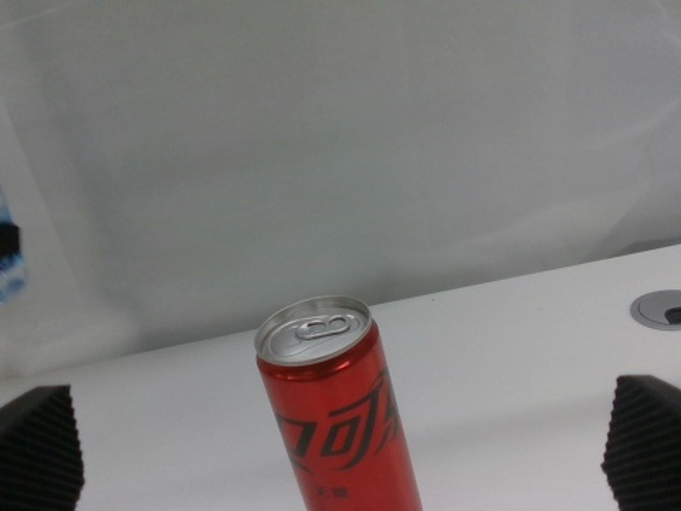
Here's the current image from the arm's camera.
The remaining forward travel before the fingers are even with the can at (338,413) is 12.4 centimetres.
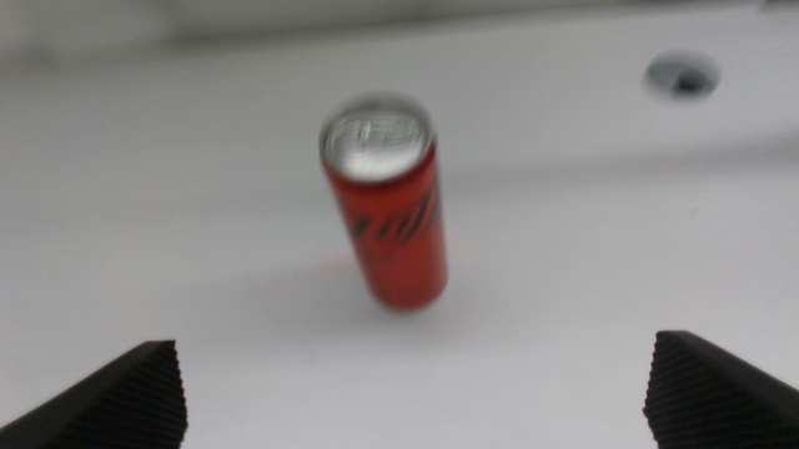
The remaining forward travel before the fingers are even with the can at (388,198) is 13.8 centimetres.
